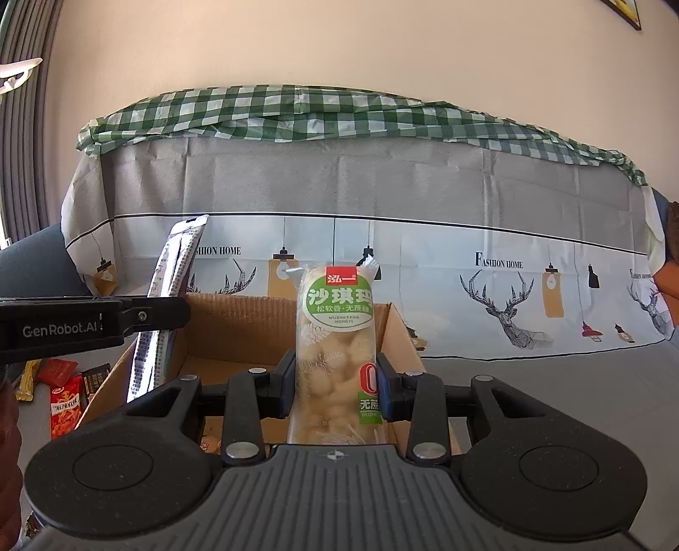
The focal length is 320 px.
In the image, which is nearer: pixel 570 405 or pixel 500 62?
pixel 570 405

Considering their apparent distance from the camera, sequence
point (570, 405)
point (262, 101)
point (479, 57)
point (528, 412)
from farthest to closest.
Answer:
point (479, 57), point (262, 101), point (570, 405), point (528, 412)

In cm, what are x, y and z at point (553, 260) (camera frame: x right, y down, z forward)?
(52.7, -5.7, 63.6)

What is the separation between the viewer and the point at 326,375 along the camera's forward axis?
0.403 ft

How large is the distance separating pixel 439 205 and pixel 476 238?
10.9cm

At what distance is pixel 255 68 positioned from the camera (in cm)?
63.6

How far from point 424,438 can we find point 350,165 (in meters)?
0.607

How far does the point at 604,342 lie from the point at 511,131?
549mm

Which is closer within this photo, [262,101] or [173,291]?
[173,291]

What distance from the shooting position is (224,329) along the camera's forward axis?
1.283ft

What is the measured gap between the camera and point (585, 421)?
334 millimetres

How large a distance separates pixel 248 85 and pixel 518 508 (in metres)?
0.843

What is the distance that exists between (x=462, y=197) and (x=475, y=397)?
24.75 inches

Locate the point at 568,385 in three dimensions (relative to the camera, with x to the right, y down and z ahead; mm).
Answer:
(402, 176, 417)

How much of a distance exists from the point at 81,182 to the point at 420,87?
32.50 inches

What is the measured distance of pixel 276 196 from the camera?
23.72 inches

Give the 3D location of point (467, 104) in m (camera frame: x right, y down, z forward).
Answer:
(0.336, -0.459, 0.664)

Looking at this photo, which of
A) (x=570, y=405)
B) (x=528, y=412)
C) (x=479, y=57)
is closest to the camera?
(x=528, y=412)

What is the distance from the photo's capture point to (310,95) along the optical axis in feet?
1.897

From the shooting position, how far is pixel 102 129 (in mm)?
494

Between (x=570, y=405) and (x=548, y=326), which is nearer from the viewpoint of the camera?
(x=570, y=405)

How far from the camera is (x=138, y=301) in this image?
133 mm

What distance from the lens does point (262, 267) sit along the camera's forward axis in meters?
0.624
